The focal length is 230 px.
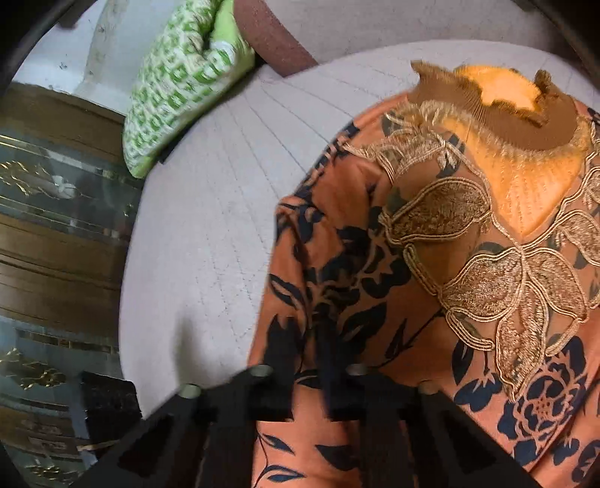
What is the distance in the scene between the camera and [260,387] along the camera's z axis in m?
0.073

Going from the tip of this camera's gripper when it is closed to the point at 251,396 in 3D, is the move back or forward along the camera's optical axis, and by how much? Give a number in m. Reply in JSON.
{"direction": "back", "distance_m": 0.062}

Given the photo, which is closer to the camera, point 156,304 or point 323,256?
point 323,256

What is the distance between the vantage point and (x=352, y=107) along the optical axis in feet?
0.696

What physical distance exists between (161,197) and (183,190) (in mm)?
151

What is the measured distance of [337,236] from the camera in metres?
0.140

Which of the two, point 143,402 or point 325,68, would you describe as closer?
point 325,68

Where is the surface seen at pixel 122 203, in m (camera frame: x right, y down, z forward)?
(-0.763, -0.264, 0.743)

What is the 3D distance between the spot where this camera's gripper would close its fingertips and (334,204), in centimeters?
7.9

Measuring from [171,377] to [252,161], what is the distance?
1.113ft

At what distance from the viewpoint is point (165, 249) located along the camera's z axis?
397mm

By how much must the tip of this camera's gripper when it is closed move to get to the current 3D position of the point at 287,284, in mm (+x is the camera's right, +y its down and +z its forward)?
(-10, -25, 13)

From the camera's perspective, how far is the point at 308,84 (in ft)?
0.914

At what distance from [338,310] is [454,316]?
0.066 meters

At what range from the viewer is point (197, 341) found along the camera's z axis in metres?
0.257

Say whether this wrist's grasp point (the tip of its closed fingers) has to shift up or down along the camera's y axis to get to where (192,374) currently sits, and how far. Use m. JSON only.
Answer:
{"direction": "down", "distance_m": 0.102}

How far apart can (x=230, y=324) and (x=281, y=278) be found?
0.374 ft

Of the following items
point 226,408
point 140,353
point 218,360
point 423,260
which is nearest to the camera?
point 226,408

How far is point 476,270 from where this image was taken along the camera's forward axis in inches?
3.51

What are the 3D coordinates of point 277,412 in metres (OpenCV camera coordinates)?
(-0.008, 0.049, 0.066)

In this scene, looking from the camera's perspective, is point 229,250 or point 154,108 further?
point 154,108

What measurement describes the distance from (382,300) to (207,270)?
0.750ft

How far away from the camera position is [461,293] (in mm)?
93

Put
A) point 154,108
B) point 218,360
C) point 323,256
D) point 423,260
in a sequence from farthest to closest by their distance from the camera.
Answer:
point 154,108 > point 218,360 > point 323,256 > point 423,260

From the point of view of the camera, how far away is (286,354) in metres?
0.091

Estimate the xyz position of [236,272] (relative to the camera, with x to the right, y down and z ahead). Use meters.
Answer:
(-0.069, 0.007, 0.240)

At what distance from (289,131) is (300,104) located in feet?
0.188
